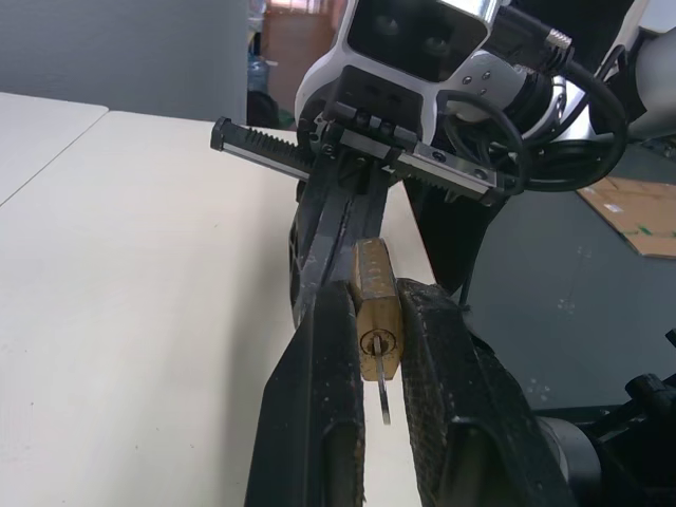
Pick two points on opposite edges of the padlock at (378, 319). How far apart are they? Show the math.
Physical span ≈ 3.6 cm
Edge pixels: (369, 239), (385, 380)
Span in the image = √((385 − 369)² + (380 − 239)²) = 142 px
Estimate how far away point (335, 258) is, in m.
0.141
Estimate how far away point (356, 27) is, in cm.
14.9
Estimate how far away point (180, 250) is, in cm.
34.7
